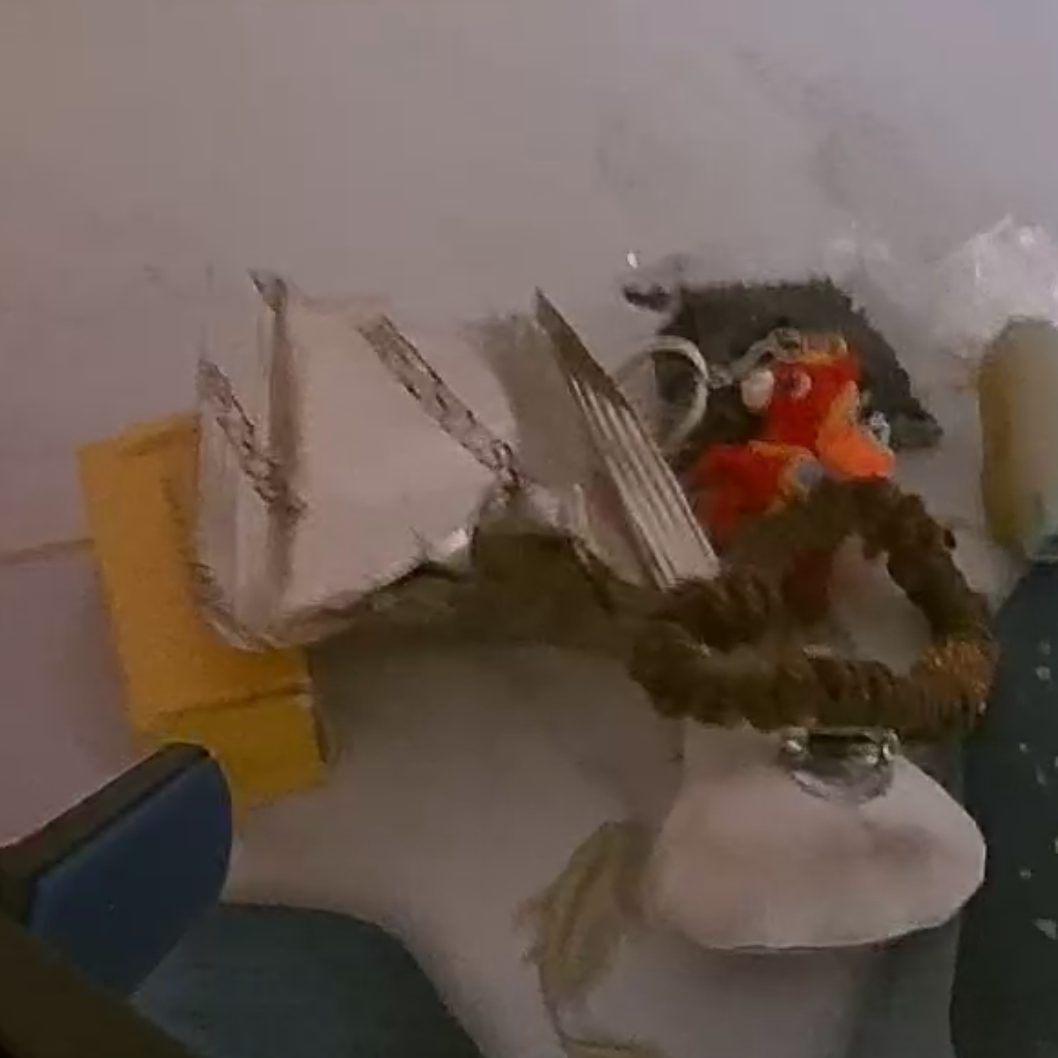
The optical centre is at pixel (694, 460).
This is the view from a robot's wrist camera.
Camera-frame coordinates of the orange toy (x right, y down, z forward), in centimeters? 2.5, 0.1, 27.5
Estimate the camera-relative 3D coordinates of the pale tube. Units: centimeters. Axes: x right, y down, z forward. 7.4, -0.3, 27.4
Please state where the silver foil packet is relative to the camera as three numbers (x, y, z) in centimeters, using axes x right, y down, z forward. -5.3, 0.7, 22.9
